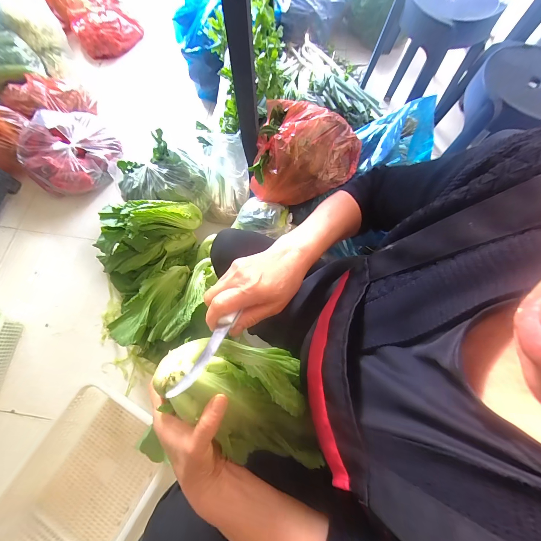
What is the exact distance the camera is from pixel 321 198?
2.477 ft

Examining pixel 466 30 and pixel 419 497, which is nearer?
pixel 419 497

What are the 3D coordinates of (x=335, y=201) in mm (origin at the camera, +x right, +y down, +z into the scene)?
(96, -101, 369)

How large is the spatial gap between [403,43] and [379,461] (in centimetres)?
187.3

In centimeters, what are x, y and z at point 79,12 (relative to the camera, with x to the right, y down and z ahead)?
(-91.9, -124.4, 121.2)

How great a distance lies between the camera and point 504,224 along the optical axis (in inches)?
7.57

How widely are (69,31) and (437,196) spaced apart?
73.06 inches

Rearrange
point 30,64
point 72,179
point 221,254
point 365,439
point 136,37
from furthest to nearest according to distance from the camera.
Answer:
1. point 136,37
2. point 30,64
3. point 72,179
4. point 221,254
5. point 365,439

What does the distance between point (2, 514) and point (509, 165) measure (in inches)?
46.93

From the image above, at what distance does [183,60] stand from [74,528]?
1740 mm

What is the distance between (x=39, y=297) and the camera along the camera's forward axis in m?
0.88

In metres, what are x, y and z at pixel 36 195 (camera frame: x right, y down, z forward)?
(-0.936, -0.301, 1.006)

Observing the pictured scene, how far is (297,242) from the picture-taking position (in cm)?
31.9

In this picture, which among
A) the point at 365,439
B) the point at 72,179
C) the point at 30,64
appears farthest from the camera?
the point at 30,64

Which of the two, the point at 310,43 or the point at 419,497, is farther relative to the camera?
the point at 310,43

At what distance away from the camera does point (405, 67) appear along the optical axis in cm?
98.6

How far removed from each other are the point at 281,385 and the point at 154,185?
0.77 meters

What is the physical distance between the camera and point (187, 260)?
91.5 cm

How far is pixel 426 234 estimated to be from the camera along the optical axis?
0.802 feet

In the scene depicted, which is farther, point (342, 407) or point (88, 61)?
point (88, 61)

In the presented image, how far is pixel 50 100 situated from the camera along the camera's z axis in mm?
988

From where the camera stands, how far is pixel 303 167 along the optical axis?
67.0 cm

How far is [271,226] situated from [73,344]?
30.18 inches
